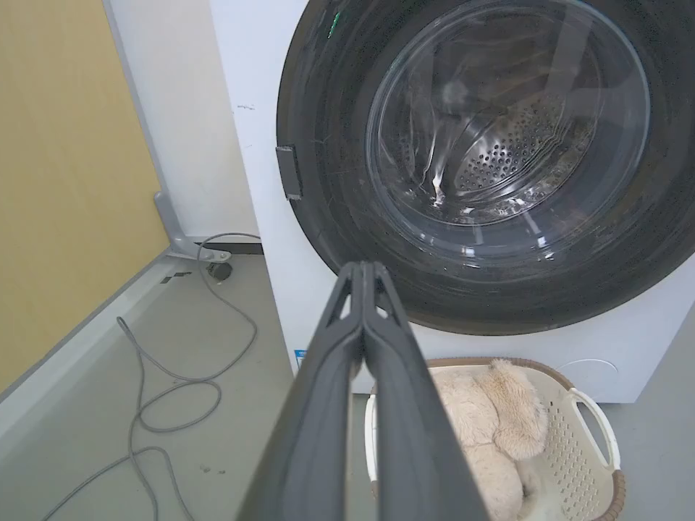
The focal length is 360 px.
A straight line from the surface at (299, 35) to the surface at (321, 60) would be 30 mm long.
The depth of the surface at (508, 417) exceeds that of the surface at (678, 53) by 186 mm.
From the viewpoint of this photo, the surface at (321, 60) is 345 mm away.
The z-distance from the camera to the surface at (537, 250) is 450 mm.
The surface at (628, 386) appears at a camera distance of 567 mm.
